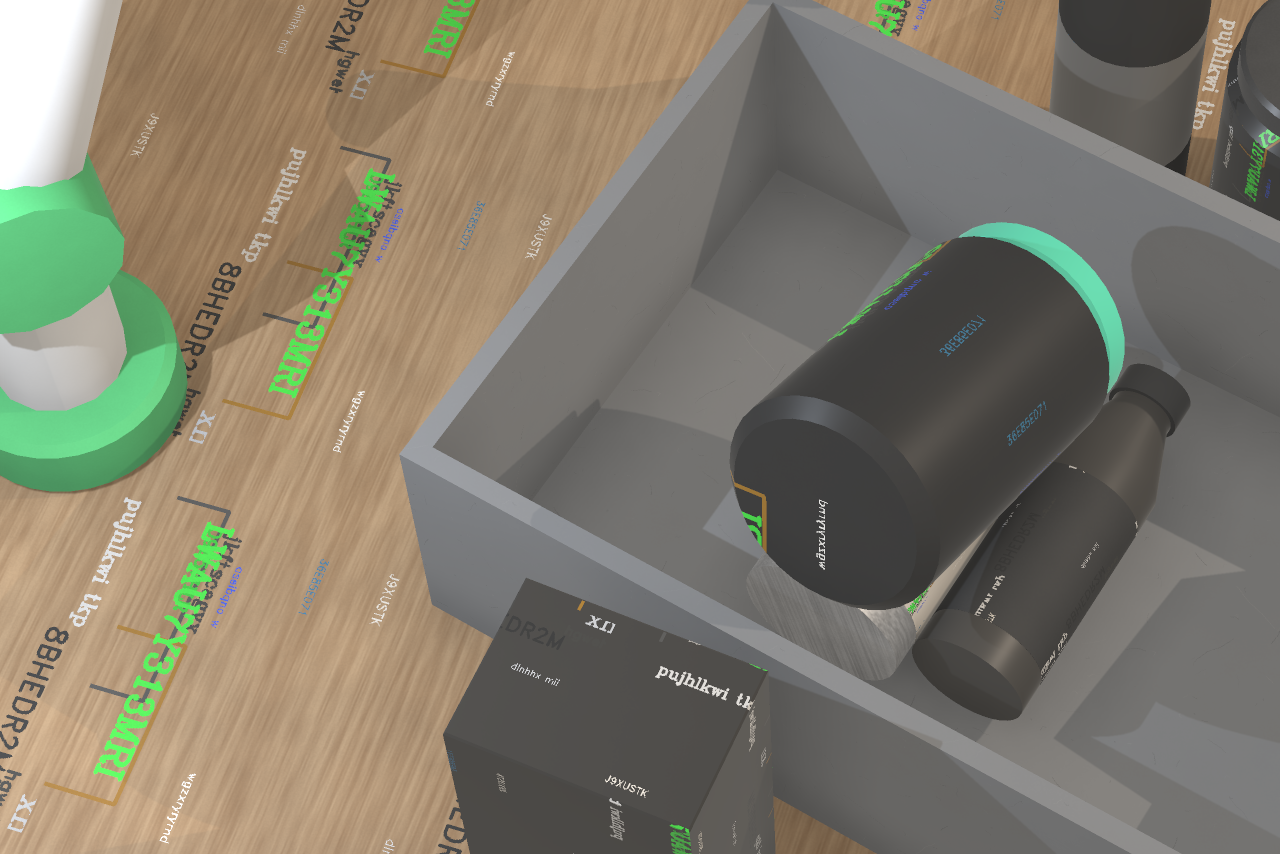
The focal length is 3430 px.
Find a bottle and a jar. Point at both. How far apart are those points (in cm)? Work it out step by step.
Bottle: pixel (1052, 553), depth ≈ 132.3 cm
Jar: pixel (927, 415), depth ≈ 120.6 cm
Difference in the image plane ≈ 7.8 cm
Depth difference = 132.3 − 120.6 = 11.7 cm
Total distance = √(difference in the image plane² + depth difference²) = √(7.8² + 11.7²) = 14.1 cm
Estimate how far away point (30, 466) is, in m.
1.399
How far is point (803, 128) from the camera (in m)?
1.441
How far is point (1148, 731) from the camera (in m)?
1.335
